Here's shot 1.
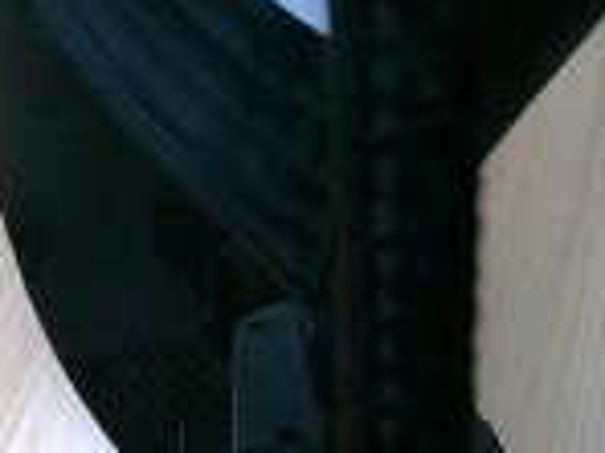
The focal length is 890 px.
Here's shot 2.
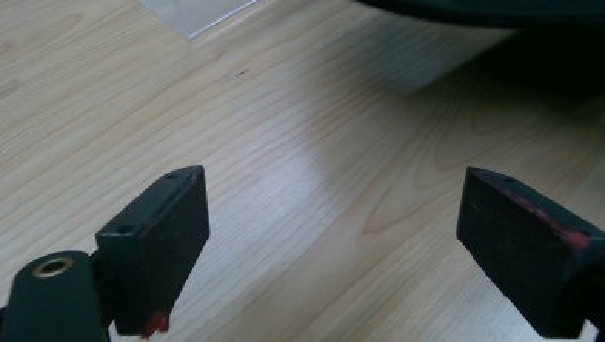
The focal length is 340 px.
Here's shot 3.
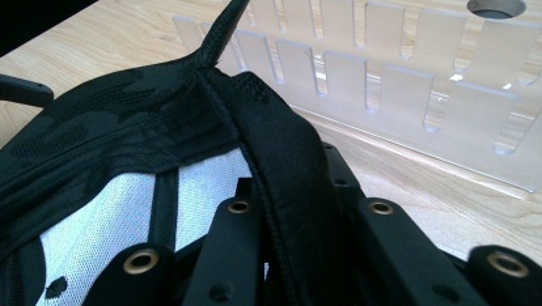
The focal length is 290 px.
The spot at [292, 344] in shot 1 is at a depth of 4.0 inches.
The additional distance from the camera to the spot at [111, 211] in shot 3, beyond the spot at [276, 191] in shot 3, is 2.9 inches.
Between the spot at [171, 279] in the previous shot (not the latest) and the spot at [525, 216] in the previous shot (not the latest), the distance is 3.3 inches.
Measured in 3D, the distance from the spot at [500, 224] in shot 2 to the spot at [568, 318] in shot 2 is 0.9 inches.
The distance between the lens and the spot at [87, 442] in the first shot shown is 9.4 inches.
